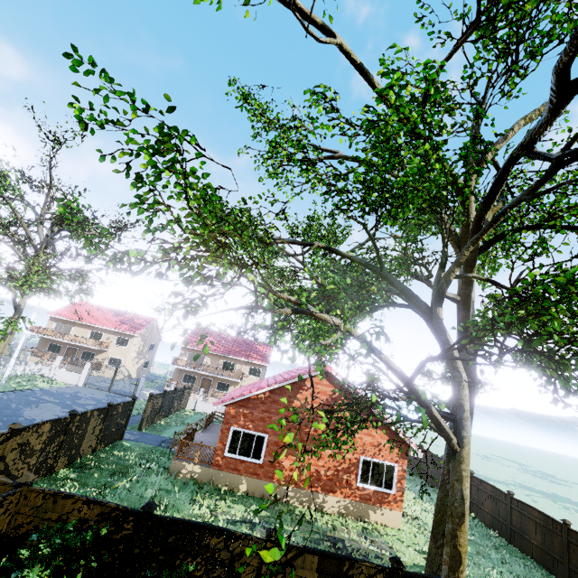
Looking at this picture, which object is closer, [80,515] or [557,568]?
[80,515]

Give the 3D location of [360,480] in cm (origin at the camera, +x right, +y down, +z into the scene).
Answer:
(372, 995, 1498)

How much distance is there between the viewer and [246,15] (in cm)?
684

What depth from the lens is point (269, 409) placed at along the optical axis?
1557cm

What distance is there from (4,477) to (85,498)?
600 cm

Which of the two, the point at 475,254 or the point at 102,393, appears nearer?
the point at 475,254

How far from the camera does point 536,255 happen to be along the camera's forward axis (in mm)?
6742

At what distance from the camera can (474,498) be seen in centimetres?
1880

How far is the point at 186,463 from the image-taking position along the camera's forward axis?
578 inches

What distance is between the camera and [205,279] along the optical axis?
3.82 m

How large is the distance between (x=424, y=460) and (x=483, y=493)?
729 centimetres

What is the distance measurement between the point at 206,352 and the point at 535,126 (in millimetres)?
8187

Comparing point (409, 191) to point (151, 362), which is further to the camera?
point (151, 362)

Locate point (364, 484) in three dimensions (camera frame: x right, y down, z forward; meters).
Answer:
(3.90, 10.11, 14.94)

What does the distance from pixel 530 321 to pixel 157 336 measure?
55.1m

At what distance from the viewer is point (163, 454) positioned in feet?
56.0

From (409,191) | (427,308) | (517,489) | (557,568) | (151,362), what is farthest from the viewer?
(151,362)

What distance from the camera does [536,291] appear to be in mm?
3516

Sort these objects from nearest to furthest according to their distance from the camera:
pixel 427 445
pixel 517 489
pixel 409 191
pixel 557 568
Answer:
pixel 409 191 < pixel 557 568 < pixel 517 489 < pixel 427 445

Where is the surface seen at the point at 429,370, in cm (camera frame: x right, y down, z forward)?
(632, 368, 1301)

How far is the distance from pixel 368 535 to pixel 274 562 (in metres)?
8.83

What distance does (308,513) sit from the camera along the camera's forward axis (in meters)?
13.8

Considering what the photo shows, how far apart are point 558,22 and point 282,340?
15101 millimetres
